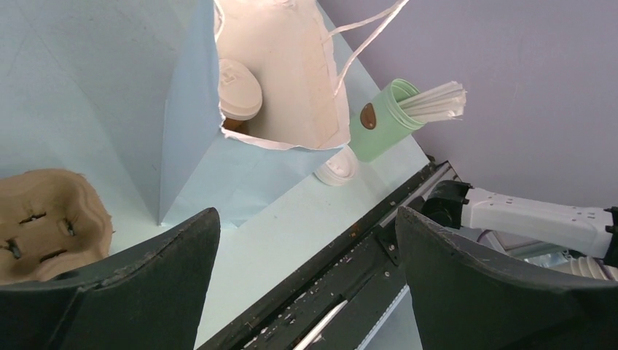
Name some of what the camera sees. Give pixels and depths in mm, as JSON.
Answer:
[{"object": "bag", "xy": [191, 139], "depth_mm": 298}, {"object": "carrier", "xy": [44, 219], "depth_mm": 318}]

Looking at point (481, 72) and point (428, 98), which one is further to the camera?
point (481, 72)

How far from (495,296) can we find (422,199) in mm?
700

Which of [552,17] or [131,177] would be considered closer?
[131,177]

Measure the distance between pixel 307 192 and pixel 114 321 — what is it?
1.650 ft

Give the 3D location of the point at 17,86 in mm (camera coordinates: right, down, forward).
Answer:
(-370, -114, 393)

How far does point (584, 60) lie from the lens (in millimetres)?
617

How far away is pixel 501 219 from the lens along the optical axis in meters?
0.514

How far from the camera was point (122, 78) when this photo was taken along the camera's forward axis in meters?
0.472

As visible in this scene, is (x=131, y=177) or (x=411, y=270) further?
(x=131, y=177)

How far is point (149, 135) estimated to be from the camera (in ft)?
1.499

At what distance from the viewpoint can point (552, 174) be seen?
2.381 feet

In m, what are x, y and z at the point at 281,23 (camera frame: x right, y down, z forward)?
(-0.036, -0.191, 0.389)

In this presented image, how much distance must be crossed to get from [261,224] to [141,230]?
0.169 m

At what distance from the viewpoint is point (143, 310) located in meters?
0.082

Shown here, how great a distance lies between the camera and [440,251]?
99 millimetres

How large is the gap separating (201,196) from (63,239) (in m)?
0.144

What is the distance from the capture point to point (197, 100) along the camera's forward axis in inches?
11.07
